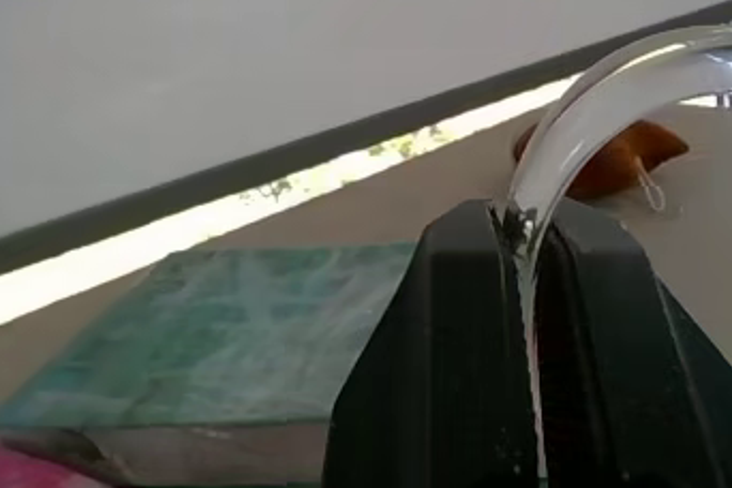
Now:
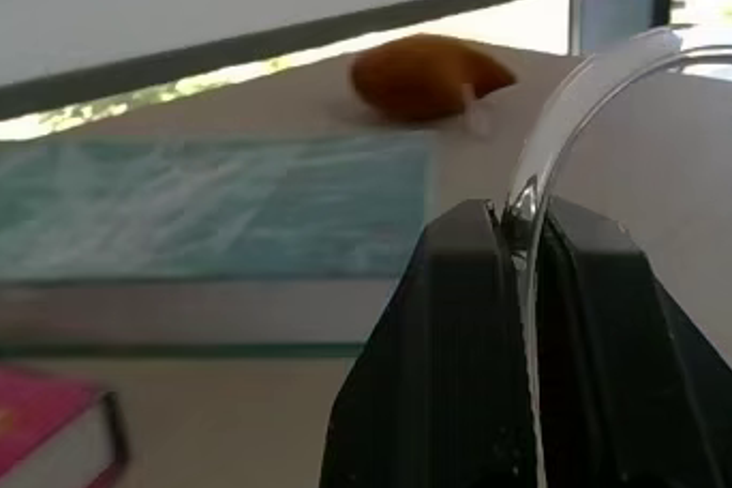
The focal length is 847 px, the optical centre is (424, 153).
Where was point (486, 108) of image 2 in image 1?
[659, 180]
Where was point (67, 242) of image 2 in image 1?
[262, 375]
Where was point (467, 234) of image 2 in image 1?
on the gripper
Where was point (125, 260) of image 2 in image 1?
[322, 395]
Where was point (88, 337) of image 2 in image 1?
[292, 477]
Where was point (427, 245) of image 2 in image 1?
on the gripper
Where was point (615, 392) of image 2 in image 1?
on the gripper
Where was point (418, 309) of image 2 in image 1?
on the gripper
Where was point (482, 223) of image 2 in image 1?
on the gripper
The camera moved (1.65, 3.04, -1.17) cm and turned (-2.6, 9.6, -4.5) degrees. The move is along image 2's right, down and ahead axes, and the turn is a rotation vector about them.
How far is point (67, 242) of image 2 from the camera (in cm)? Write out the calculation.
Same point in image 1: (262, 375)
Lens distortion: small
Corrected for the turn = (262, 375) rotated by (2.6, -9.6, 4.5) degrees = (95, 325)
Parallax in y = 325 − 242 = 83 px
Pixels from centre = 325 − 153 = 172 px
Depth = (focal length × move down − pixels from centre × move ahead) ÷ parallax = (847 × 3.04 − 172 × (-1.17)) ÷ 83 = (2574.88 − (-201.24)) ÷ 83 = 2776.12 ÷ 83 = 33.4 cm
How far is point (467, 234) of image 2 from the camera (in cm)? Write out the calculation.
Same point in image 1: it moves with the camera, so can't triangulate
Estimated depth ≈ 8.3 cm
